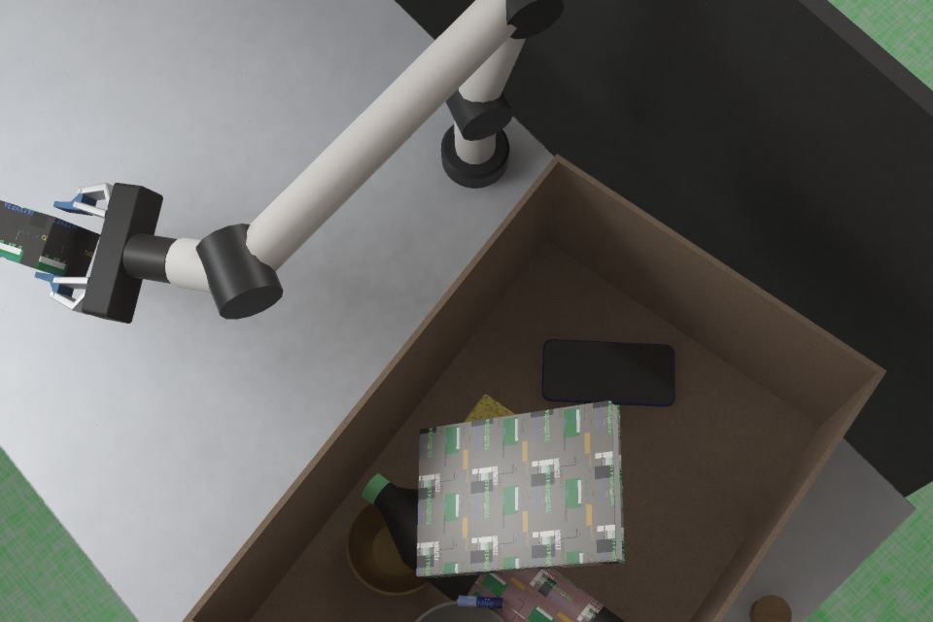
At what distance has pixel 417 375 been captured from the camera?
1345mm

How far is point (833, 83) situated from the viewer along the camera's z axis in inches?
47.22

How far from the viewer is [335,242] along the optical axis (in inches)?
59.68

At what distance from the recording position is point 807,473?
1.222 m

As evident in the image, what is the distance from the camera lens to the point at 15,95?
158.7 centimetres

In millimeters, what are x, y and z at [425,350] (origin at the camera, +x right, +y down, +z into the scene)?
(-43, 41, 1305)

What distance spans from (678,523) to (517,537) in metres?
0.288

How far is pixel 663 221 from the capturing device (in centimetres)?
174.1

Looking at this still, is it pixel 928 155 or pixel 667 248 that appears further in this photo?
pixel 667 248

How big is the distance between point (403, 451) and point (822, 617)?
1.150 metres

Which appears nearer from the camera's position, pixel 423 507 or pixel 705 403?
pixel 423 507

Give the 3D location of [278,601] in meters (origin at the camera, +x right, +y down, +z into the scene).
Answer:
(-0.208, 0.320, 1.370)

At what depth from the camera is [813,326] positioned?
1.244m

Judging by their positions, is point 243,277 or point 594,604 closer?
point 243,277

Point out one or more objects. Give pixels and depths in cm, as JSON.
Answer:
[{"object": "battery", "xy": [480, 602], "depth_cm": 122.4}]

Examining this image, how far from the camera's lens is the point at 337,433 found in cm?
121.0

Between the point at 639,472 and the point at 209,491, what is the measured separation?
1.608 feet

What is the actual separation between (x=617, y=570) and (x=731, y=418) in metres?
0.222
